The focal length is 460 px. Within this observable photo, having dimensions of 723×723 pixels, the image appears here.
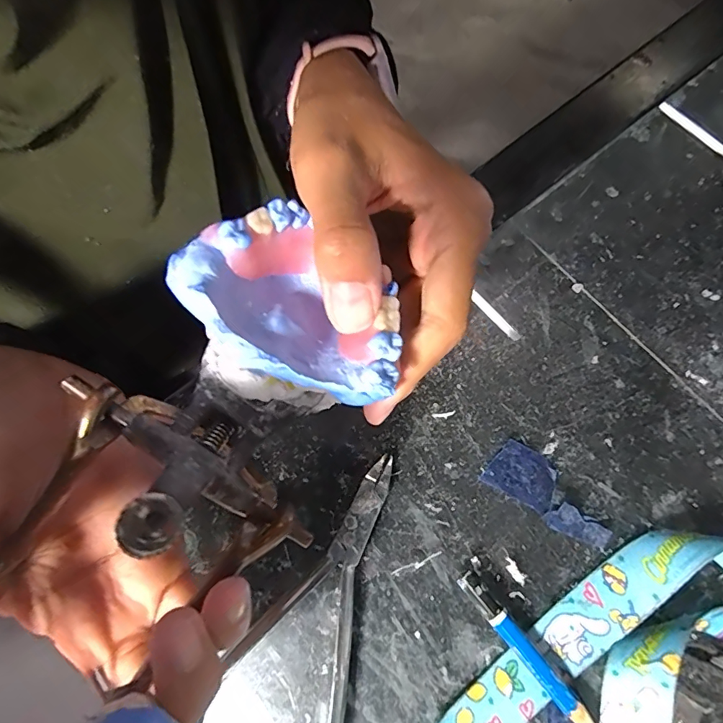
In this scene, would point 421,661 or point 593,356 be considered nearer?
point 421,661

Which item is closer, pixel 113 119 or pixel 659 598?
pixel 659 598

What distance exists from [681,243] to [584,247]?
0.045m

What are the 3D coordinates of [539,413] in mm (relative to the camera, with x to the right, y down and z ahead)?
(77, 23, 199)

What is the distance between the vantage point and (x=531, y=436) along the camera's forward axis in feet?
0.640

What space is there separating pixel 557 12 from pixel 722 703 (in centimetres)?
175.7

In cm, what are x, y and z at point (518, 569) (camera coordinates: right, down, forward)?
(6.1, 8.0, 17.8)

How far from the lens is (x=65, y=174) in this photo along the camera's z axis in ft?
0.674

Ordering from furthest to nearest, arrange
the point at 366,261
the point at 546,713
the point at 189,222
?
the point at 189,222
the point at 546,713
the point at 366,261

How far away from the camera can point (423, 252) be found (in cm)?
15.9

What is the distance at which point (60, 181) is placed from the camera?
0.677 feet

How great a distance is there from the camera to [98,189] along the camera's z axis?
0.718ft

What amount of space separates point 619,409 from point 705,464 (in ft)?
0.128

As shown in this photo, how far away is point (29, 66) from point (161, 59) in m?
0.060

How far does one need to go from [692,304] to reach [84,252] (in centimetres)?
29.3

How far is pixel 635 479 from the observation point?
19.0 cm

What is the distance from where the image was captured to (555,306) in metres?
0.211

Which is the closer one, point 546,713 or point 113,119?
point 546,713

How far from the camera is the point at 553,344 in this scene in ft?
0.680

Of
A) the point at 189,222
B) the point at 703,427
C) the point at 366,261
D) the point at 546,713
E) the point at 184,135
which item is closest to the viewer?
the point at 366,261

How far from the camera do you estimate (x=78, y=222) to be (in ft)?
0.732

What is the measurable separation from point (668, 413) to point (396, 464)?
0.118 m

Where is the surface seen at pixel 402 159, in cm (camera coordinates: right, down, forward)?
(1.3, -6.7, 15.2)
